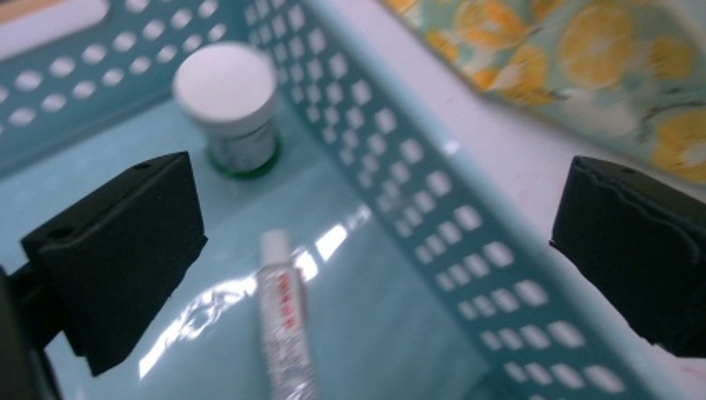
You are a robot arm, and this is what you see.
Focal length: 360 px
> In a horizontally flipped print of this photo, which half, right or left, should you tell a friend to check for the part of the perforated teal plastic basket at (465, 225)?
Left.
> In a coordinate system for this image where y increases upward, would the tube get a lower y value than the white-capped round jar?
Yes.
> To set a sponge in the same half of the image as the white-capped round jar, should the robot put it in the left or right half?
Left.
